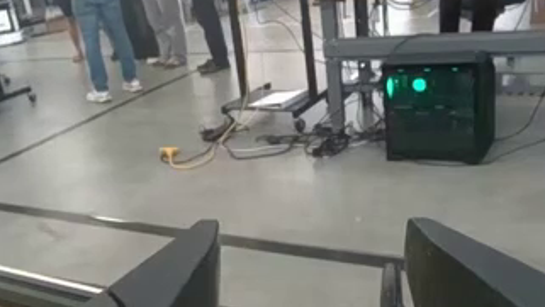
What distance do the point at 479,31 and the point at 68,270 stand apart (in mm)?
2143

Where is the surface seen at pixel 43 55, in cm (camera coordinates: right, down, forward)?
(-235.3, -100.9, 555.0)

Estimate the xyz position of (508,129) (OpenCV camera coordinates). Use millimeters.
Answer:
(1275, -129, 2999)

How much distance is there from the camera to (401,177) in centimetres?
261.9

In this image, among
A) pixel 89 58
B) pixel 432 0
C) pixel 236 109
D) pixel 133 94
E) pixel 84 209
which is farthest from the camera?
pixel 133 94

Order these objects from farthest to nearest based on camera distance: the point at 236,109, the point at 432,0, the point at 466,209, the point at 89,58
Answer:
the point at 89,58 → the point at 236,109 → the point at 432,0 → the point at 466,209

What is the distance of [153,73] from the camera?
5.07 m

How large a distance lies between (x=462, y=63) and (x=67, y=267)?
1933 mm

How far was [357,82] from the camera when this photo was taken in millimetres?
3096

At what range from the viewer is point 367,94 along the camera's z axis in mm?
3152

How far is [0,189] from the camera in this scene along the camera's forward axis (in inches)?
120.20

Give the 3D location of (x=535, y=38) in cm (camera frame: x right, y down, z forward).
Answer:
(121.2, -53.3, 254.6)

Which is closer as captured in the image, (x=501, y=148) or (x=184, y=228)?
(x=184, y=228)

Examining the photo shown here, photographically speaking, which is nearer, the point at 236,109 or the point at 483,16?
the point at 483,16

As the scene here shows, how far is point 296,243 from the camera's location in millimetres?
2168

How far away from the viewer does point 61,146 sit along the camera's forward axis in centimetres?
362.9

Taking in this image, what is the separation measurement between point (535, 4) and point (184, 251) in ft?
10.09

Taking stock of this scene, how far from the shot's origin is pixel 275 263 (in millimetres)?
2043

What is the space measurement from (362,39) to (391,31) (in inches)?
12.48

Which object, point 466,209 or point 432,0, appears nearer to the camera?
point 466,209

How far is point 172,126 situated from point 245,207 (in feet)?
4.76

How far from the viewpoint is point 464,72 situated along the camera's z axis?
2.54 meters

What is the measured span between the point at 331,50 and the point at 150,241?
1.38 m
